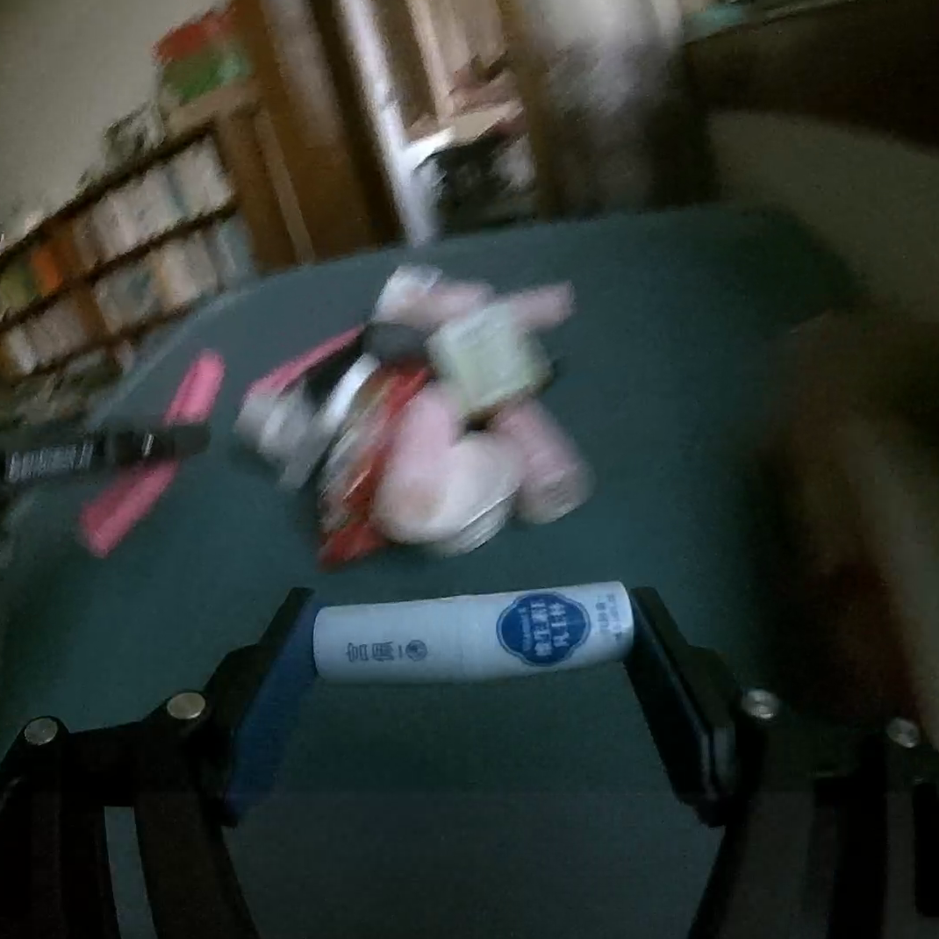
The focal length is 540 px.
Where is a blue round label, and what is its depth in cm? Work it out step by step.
Position in the image: (542, 628)
Edge pixels: (514, 654), (570, 599)
Size in the image = sqrt((570 - 514)^2 + (654 - 599)^2) = 78 px
Actual size: about 1.6 cm
Distance = focal length * actual size / size in the image = 540 * 1.6 / 78 = 11.1 cm
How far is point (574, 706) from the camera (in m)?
0.168
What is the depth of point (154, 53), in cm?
100.7
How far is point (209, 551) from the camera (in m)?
0.279
